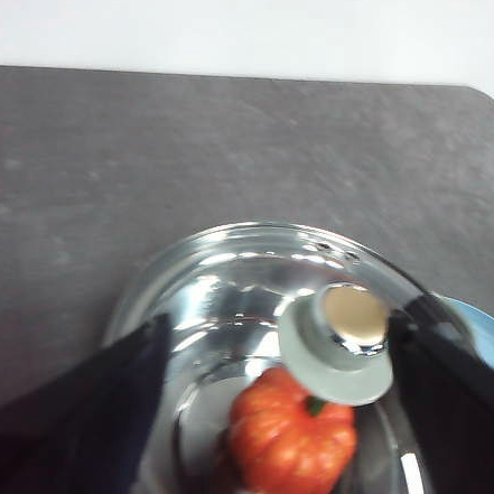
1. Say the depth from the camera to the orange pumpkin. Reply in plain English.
Approximately 300 millimeters.
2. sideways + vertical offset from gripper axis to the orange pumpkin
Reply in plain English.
The move is 7 millimeters to the right and 152 millimeters down.
